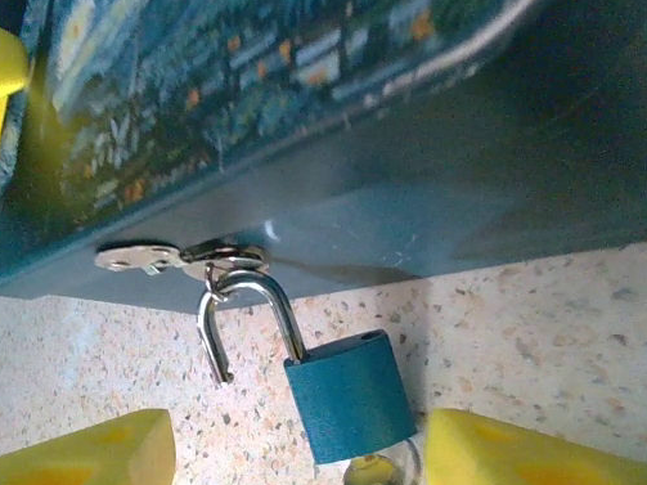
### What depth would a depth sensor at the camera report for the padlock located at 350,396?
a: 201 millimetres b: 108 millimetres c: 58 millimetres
b

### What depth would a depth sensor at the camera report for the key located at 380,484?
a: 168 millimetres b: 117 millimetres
b

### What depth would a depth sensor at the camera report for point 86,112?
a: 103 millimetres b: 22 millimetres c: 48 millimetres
a

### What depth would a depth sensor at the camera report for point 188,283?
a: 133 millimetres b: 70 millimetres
a

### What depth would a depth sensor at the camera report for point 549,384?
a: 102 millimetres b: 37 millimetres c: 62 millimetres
a

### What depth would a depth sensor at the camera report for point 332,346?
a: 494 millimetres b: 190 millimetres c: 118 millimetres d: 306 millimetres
c

